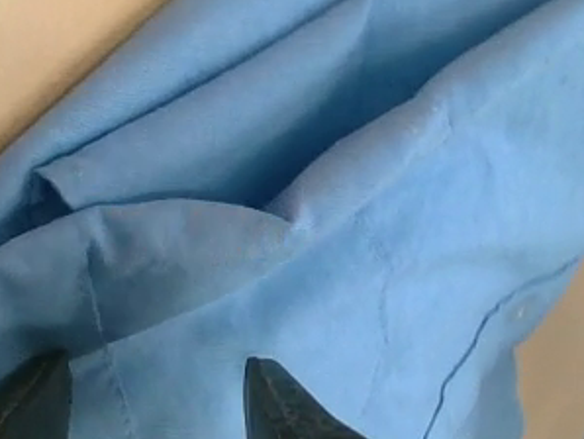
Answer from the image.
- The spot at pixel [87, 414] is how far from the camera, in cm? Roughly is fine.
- roughly 15 cm
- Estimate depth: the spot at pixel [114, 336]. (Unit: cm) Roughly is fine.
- roughly 14 cm
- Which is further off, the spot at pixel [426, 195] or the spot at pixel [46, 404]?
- the spot at pixel [426, 195]
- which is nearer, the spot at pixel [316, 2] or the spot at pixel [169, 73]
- the spot at pixel [169, 73]
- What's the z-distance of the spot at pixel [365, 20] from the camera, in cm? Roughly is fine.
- roughly 18 cm
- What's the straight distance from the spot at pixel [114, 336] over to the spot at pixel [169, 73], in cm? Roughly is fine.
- roughly 5 cm
